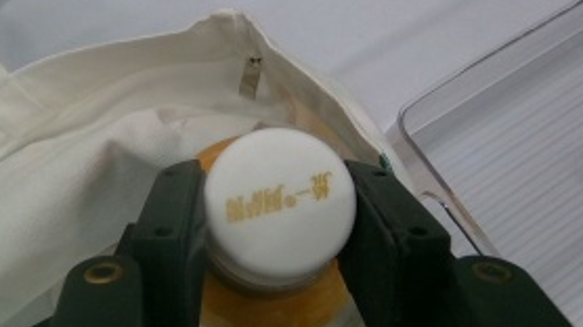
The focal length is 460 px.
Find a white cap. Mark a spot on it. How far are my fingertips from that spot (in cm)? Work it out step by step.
Where the fingertips would meet: at (267, 200), depth: about 11.4 cm
White cap: at (279, 189), depth: about 9.0 cm
Ahead = object depth - fingertip depth = 9.0 - 11.4 = -2.4 cm
Right of the fingertips: about 0.0 cm
Down from the fingertips: about -0.4 cm
Straight-line distance = sqrt(ahead^2 + right^2 + down^2) = sqrt((-2.4)^2 + 0.0^2 + (-0.4)^2) = 2.4 cm
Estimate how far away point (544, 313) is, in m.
0.060
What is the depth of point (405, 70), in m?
0.284
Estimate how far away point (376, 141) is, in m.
0.134
